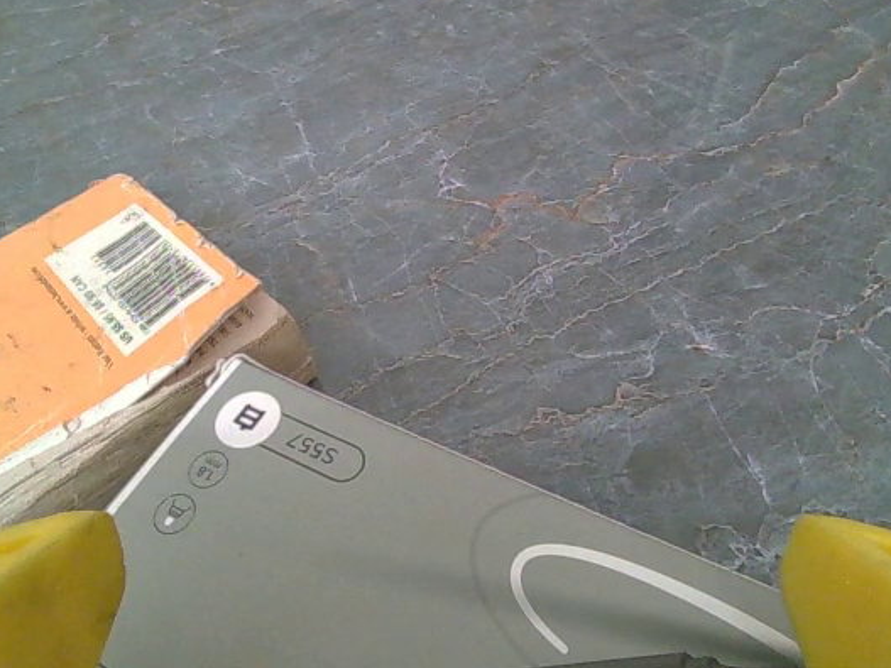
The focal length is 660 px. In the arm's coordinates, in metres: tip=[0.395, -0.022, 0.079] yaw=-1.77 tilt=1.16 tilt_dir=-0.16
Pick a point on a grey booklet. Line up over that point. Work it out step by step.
Grey booklet: at (411, 574)
Where the gripper would land: (469, 603)
Error right in the picture ~ -0.010 m
Error up in the picture ~ 0.006 m
Picture right, in the arm's axes = (cos(yaw), sin(yaw)) = (cos(-1.77), sin(-1.77)) = (-0.198, -0.980)
Picture up, in the arm's axes = (-sin(yaw), cos(yaw)) = (0.980, -0.198)
Move = error right * picture right + error up * picture up = -0.010 * (-0.198, -0.980) + 0.006 * (0.980, -0.198) = (0.008, 0.009) m
Target = tip + move = (0.395, -0.022) + (0.008, 0.009) = (0.403, -0.013) m
Length of the move = sqrt(0.008**2 + 0.009**2) = 0.012 m
Lined up before the move (within 0.02 m)? 0.012 < 0.02, so yes
